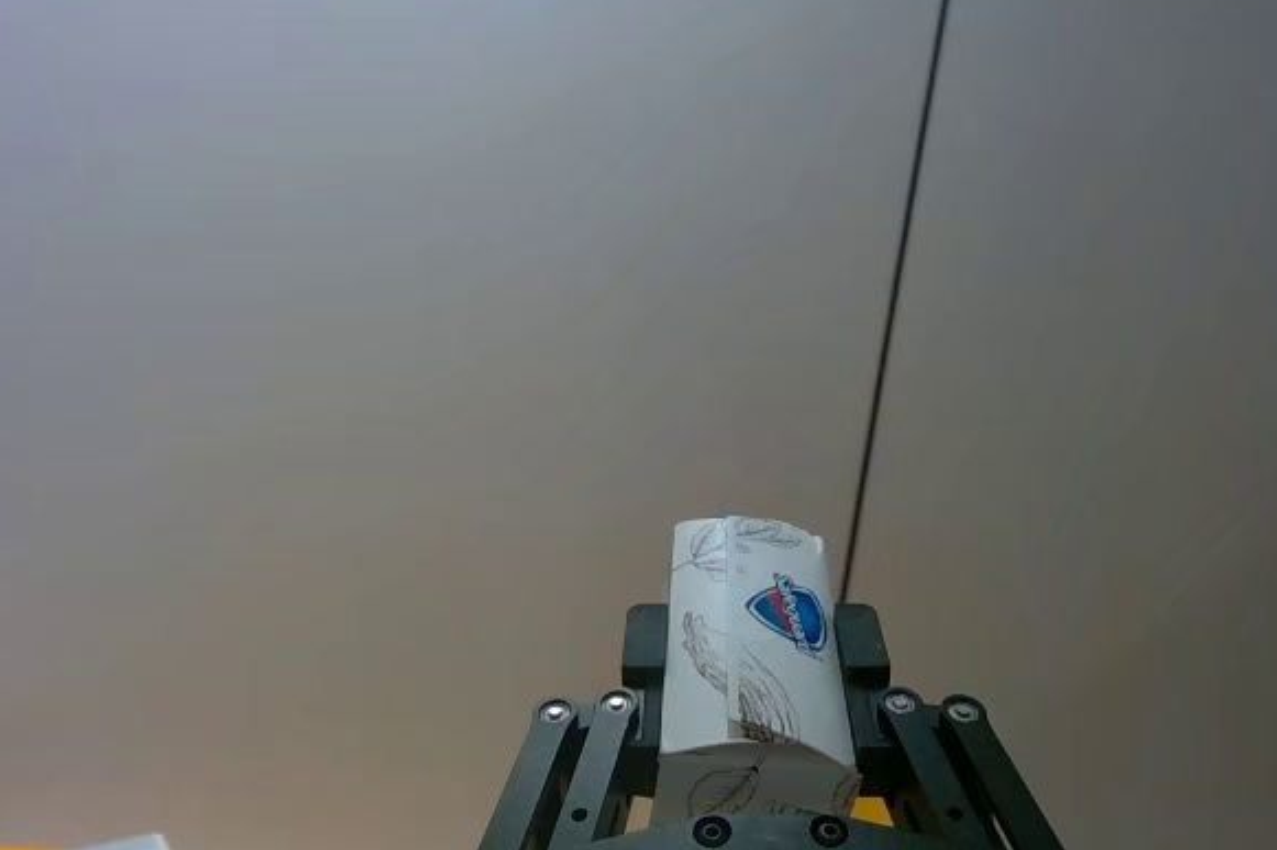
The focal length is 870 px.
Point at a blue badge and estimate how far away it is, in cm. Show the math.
Position in the image: (787, 607)
Endpoints: (762, 590), (825, 634)
Apparent span = sqrt((825 - 762)^2 + (634 - 590)^2) = 77 px
Real span: about 1.4 cm
Depth = focal length * real span / apparent span = 870 * 1.4 / 77 = 15.8 cm
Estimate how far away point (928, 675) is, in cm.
48.3
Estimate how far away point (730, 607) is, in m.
0.160
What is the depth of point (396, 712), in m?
0.462
